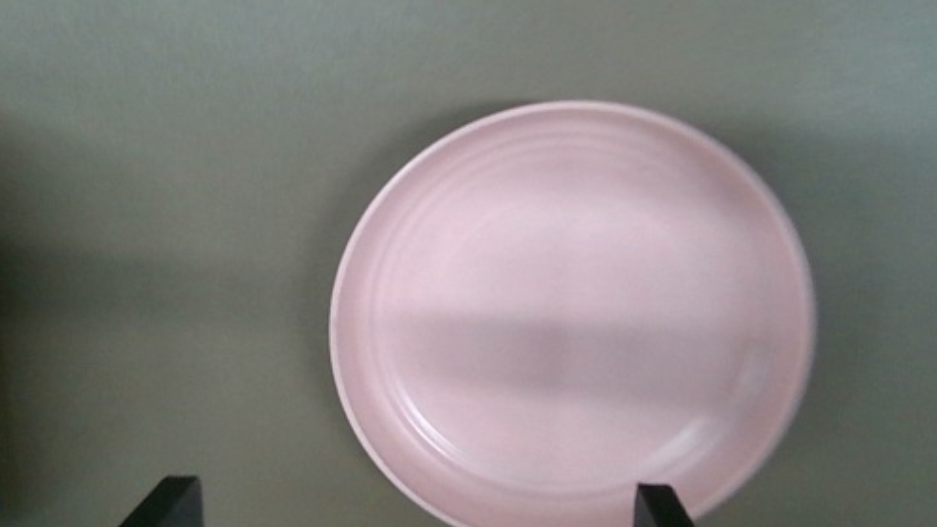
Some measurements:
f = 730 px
**How far off are the gripper fingertips from the pink plate at pixel (575,312), in millimetres?**
The pink plate at pixel (575,312) is located 169 mm from the end effector's fingertips.

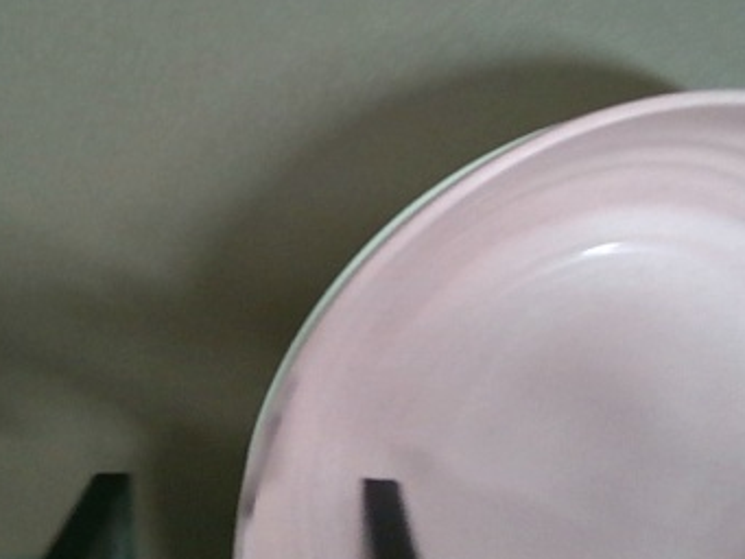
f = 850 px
**How far off are the gripper fingertips from the pink plate at pixel (663,365), in millimetres?**
The pink plate at pixel (663,365) is located 113 mm from the end effector's fingertips.

